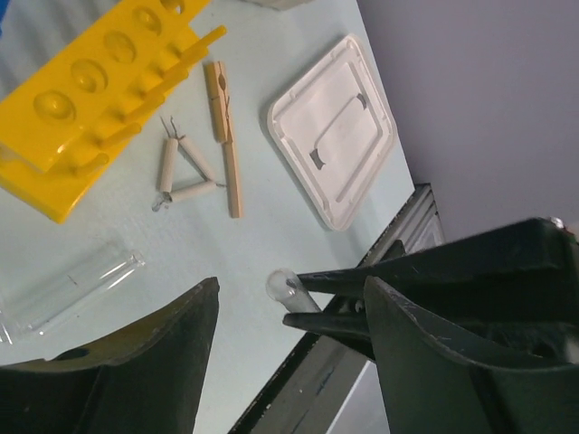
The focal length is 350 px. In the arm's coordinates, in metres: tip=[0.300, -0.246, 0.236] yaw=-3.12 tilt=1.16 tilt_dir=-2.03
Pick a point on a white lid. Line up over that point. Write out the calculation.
White lid: at (332, 127)
Where the gripper would land: (103, 253)
Error right in the image ≈ 0.327 m
Error up in the image ≈ 0.190 m
Image right, in the arm's axes = (cos(yaw), sin(yaw)) = (cos(-3.12), sin(-3.12)) = (-1.000, -0.022)
Image up, in the arm's axes = (-sin(yaw), cos(yaw)) = (0.022, -1.000)
Move = error right × image right + error up × image up = 0.327 × (-1.000, -0.022) + 0.190 × (0.022, -1.000) = (-0.323, -0.197) m
New position = tip + move = (0.300, -0.246) + (-0.323, -0.197) = (-0.023, -0.443) m
Length of the move = √((-0.323)² + (-0.197)²) = 0.378 m
Lined up before the move (within 0.02 m)? 0.378 ≥ 0.02, so no
